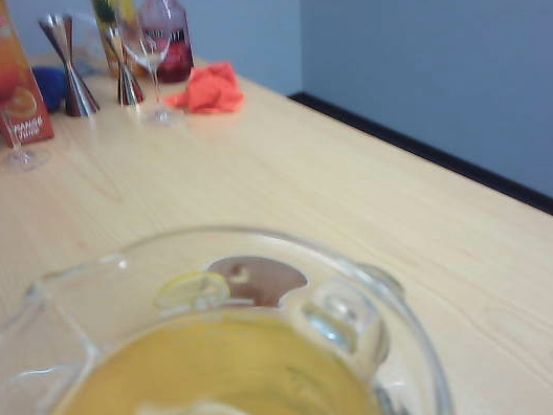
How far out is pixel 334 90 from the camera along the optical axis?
2.420m

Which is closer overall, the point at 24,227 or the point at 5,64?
the point at 24,227

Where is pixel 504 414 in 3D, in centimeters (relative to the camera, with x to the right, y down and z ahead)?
(18.1, 16.4, 37.2)

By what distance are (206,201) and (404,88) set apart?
5.203 feet

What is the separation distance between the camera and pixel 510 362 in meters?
0.410

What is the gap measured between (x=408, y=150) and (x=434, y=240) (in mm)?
1632

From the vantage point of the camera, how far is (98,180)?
0.690 meters

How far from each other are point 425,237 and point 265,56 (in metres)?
2.030

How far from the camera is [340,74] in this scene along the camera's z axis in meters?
2.337

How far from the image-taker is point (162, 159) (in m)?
0.732

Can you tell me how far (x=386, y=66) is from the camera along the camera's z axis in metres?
2.048

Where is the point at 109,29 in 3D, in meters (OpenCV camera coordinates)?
(-0.307, -0.326, 0.897)

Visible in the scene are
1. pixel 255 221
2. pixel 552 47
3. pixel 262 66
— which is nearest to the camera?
pixel 255 221

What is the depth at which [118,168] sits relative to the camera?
718 mm

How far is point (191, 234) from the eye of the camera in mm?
575

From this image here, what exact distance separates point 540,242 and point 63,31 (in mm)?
774

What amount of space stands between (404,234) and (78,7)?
1698 millimetres

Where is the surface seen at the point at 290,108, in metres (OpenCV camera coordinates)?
(0.025, -0.177, 0.858)

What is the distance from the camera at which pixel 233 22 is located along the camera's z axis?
2205 mm

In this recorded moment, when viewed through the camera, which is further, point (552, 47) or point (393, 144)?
point (393, 144)

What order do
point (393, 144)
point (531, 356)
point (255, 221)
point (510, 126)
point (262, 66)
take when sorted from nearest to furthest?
point (531, 356), point (255, 221), point (510, 126), point (393, 144), point (262, 66)

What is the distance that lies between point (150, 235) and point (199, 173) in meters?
0.145

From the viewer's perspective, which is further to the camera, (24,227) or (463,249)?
(24,227)
